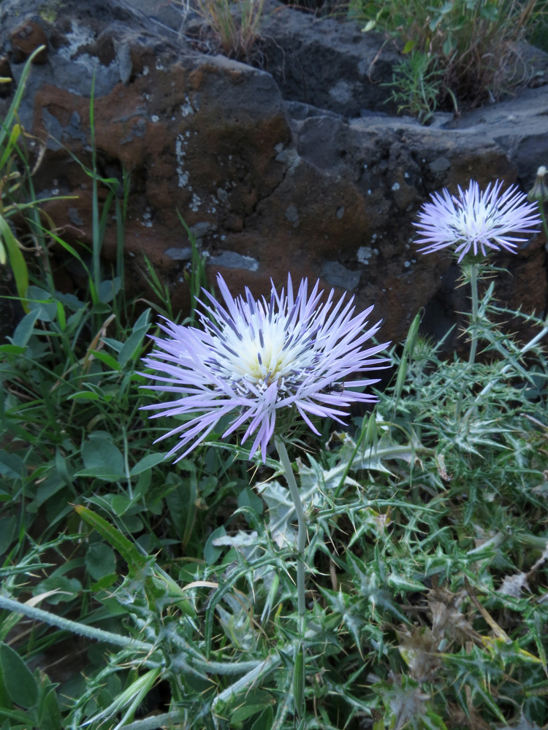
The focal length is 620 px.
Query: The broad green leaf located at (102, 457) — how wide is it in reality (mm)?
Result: 12 millimetres
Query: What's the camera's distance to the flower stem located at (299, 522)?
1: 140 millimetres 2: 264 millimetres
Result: 1: 140 millimetres
